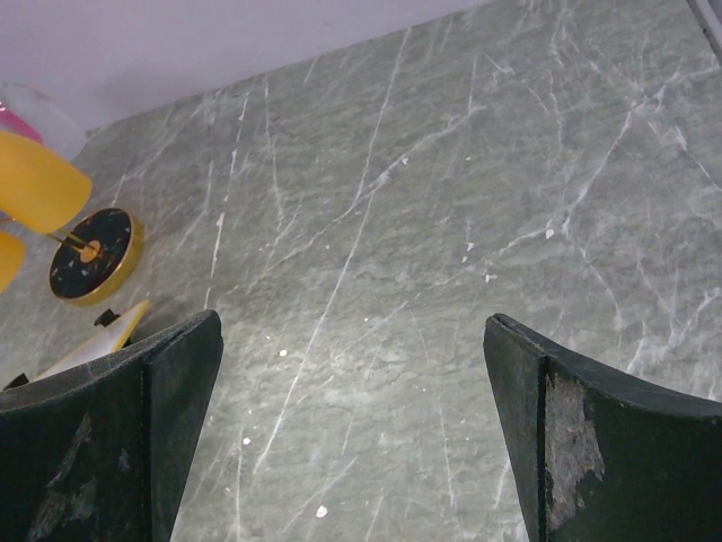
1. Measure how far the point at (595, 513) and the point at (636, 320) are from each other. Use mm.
Approximately 344mm.
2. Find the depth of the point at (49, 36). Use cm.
Estimated at 67.1cm.
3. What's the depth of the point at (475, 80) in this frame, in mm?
Its depth is about 558mm.
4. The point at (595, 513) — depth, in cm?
That's 8.1cm.
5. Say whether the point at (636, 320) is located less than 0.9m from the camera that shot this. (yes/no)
yes
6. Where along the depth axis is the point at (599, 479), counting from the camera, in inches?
3.1in, roughly.
